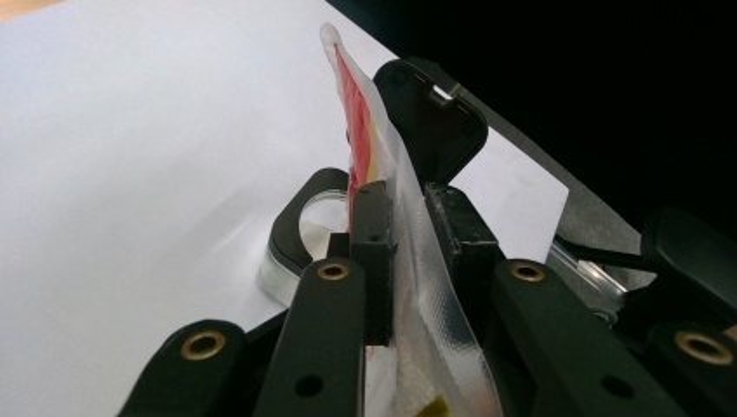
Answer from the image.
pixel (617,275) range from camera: 1.369 m
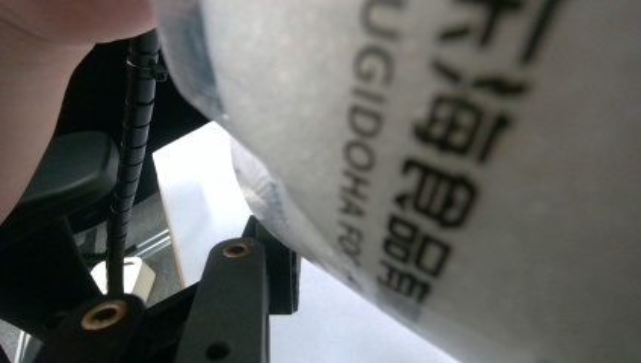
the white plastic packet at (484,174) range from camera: 0.043 m
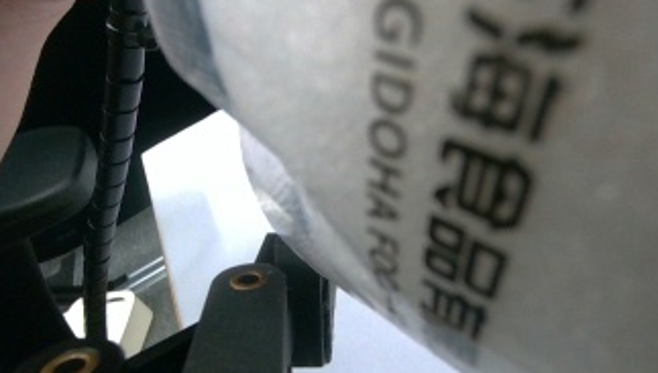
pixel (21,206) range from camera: 0.231 m
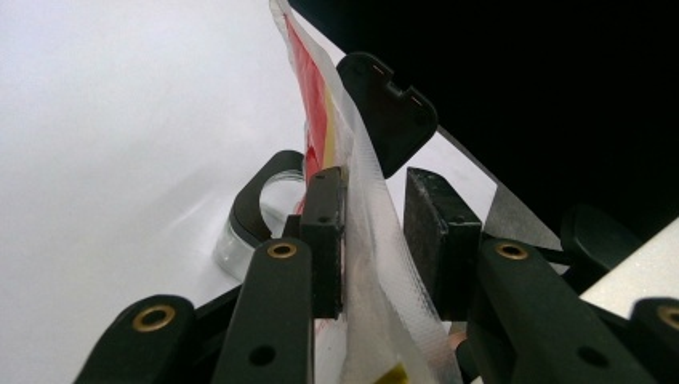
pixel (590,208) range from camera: 0.380 m
